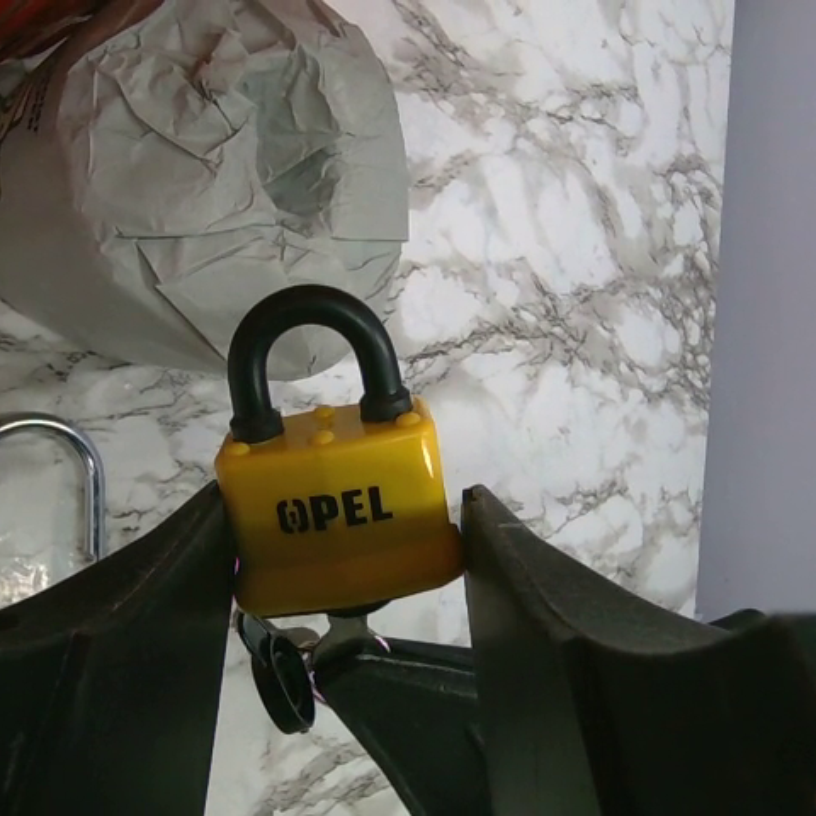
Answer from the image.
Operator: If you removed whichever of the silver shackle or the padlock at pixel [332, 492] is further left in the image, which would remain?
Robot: the padlock
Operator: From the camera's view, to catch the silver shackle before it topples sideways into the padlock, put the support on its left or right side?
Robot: right
